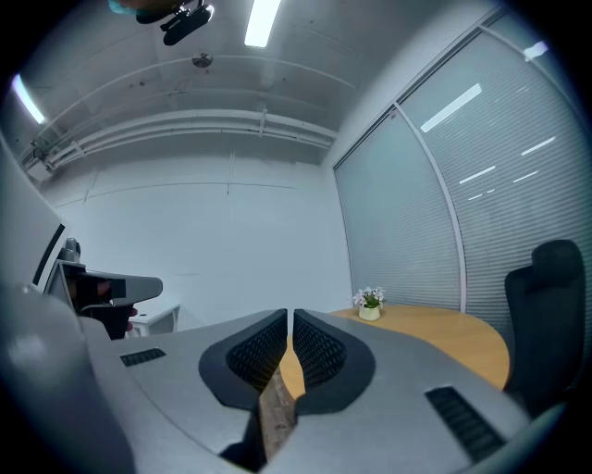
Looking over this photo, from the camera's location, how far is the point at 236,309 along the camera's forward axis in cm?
124.8

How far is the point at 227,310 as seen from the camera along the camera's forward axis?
1.22 m

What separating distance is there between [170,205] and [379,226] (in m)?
2.17

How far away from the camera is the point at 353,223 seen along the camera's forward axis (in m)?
1.42

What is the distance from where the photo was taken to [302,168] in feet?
6.05

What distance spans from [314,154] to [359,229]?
1.42 metres

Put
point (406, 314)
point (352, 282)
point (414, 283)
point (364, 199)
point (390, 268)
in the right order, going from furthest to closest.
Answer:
point (352, 282), point (364, 199), point (390, 268), point (414, 283), point (406, 314)

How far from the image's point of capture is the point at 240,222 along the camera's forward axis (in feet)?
4.75

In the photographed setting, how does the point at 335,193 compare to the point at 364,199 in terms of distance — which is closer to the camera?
the point at 364,199

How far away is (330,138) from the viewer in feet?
5.39

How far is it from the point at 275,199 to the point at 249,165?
1.928 ft

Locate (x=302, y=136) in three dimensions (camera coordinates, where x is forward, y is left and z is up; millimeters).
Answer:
(1531, -83, 1274)

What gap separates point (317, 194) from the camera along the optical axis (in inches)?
71.33

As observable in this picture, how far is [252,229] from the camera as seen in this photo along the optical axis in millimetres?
1469

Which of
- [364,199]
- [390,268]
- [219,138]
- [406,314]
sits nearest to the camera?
[406,314]

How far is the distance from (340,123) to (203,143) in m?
1.85

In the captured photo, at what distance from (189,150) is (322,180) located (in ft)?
6.25

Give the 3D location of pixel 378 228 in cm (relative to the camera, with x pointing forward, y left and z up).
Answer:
(112.9, -72.7, 8.7)

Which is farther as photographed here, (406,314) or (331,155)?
(331,155)

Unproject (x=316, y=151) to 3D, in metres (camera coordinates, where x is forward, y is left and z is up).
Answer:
(2.005, -0.326, 1.378)

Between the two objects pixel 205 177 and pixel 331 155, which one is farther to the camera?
pixel 331 155

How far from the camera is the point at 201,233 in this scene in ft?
4.27

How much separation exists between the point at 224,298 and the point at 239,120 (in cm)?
191.0
